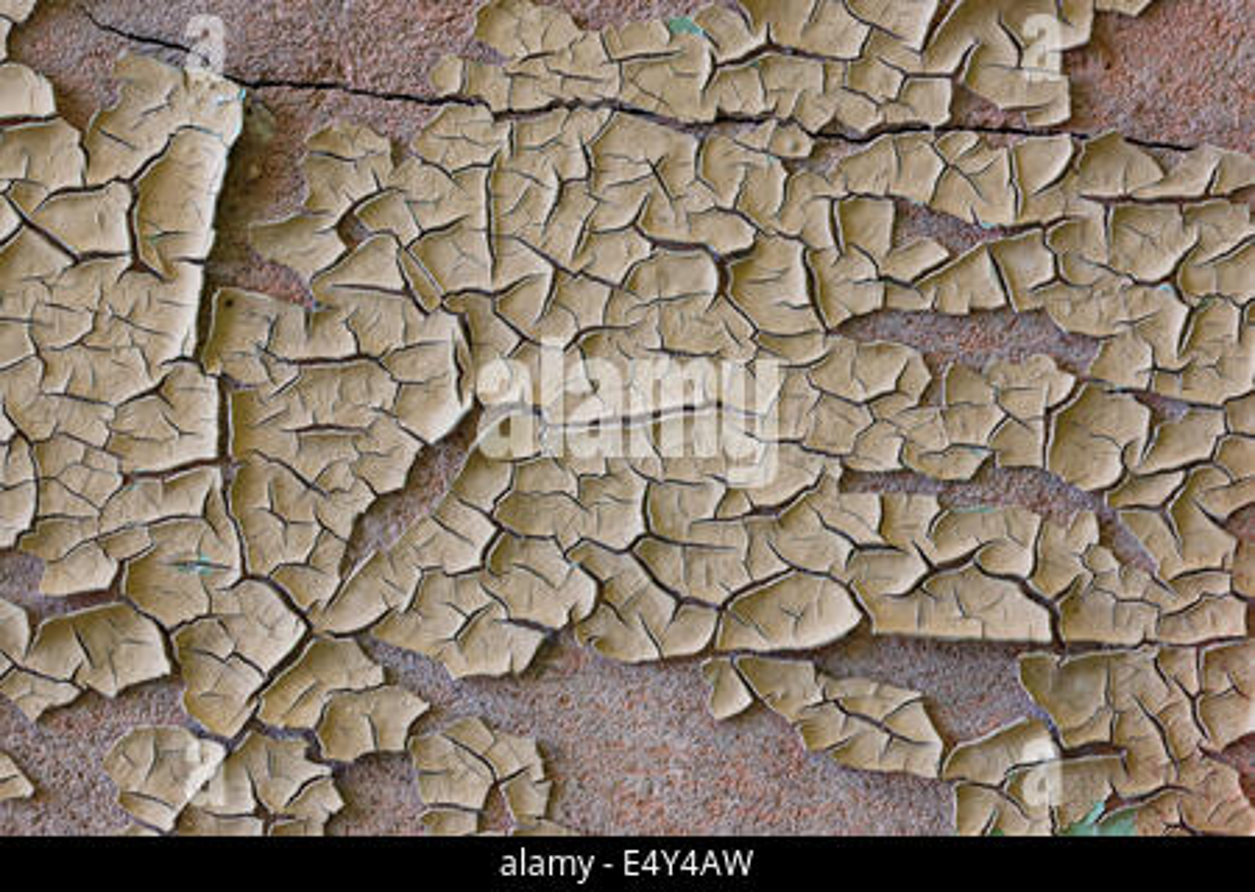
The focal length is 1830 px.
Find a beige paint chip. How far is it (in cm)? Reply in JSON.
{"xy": [832, 712], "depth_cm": 47.3}
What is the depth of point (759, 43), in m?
0.476
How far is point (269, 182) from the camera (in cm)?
48.0
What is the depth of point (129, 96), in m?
0.478
